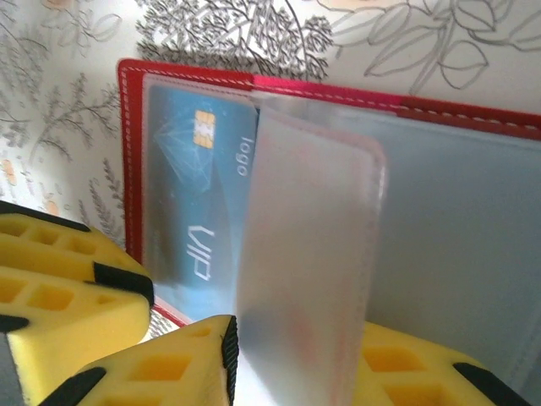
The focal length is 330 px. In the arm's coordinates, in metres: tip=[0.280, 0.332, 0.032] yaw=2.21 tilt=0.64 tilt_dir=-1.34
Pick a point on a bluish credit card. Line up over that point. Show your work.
Bluish credit card: at (189, 194)
Spot straight below the gripper: (277, 328)
Error right in the image ≈ -0.040 m
Error up in the image ≈ 0.033 m
Image right, in the arm's axes = (cos(yaw), sin(yaw)) = (cos(2.21), sin(2.21)) = (-0.597, 0.803)
Image up, in the arm's axes = (-sin(yaw), cos(yaw)) = (-0.803, -0.597)
Move = error right * image right + error up * image up = -0.040 * (-0.597, 0.803) + 0.033 * (-0.803, -0.597) = (-0.003, -0.052) m
New position = tip + move = (0.280, 0.332) + (-0.003, -0.052) = (0.277, 0.280) m
Distance to move = sqrt((-0.003)^2 + (-0.052)^2) = 0.052 m
Lined up already (within 0.02 m)? 0.052 >= 0.02, so no
